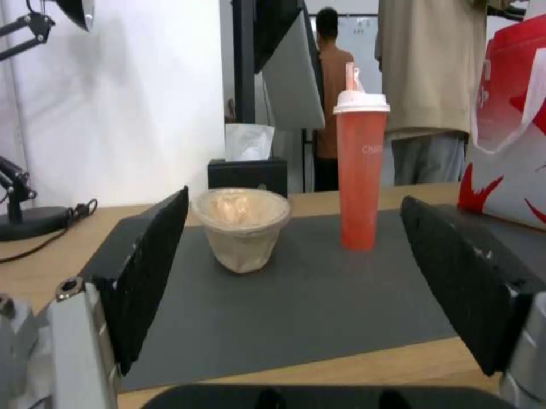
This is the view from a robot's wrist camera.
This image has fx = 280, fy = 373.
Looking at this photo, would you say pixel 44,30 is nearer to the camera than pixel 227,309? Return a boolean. false
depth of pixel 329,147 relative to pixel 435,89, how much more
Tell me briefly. Just about 45.2 inches.
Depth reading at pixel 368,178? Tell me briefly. Around 16.9 inches.
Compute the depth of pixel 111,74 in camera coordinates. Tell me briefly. Estimated at 29.3 inches.
